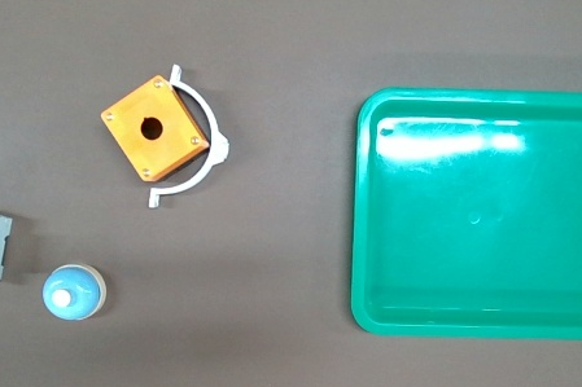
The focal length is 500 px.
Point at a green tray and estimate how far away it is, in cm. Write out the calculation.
Position in the image: (511, 207)
Opposite edges: (508, 337), (516, 92)
Size in the image = √((516 − 508)² + (337 − 92)²) = 245 px
Real size ≈ 26.2 cm
Distance from the camera = focal length × real size / size in the image = 500 × 26.2 / 245 = 53.5 cm
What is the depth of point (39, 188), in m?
0.557
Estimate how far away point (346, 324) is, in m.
0.578
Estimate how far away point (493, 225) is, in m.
0.559
